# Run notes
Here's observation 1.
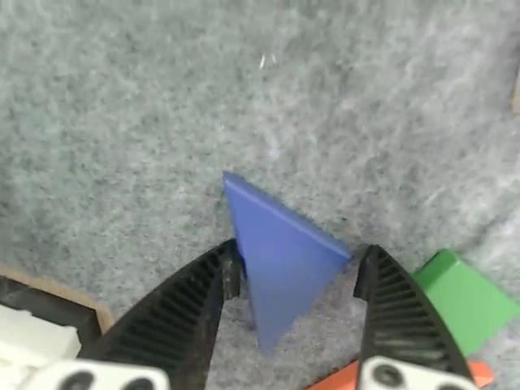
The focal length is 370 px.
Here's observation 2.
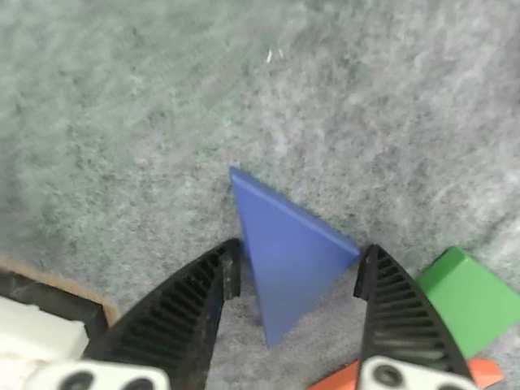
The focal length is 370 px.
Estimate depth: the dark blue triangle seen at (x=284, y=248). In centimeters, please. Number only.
10.9
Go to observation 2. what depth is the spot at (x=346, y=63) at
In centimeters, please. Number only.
9.5
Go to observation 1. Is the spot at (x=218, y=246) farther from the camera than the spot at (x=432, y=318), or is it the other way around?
spot at (x=218, y=246)
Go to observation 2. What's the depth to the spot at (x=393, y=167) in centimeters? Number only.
10.8
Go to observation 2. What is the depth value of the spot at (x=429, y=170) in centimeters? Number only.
10.9
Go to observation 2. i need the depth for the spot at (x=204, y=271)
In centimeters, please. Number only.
10.4
